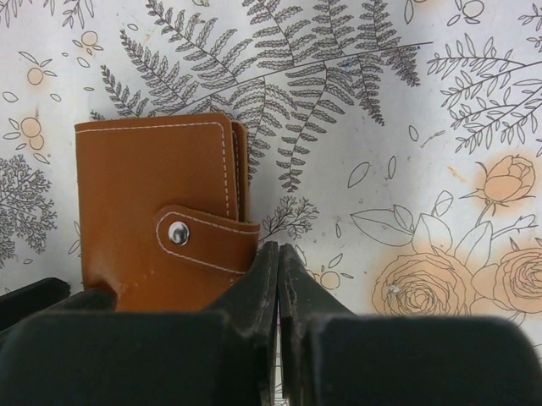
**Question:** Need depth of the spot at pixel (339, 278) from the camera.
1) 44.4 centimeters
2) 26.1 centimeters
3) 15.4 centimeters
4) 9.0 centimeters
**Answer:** 3)

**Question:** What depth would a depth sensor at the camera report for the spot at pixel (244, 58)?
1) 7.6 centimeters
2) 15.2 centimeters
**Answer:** 2)

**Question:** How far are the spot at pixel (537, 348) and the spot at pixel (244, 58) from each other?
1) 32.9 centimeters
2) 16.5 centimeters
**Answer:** 2)

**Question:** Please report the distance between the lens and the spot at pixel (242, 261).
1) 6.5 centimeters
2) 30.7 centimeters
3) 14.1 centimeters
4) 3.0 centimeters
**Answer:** 3)

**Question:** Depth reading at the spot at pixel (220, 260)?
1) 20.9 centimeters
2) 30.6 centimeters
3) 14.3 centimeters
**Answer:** 3)

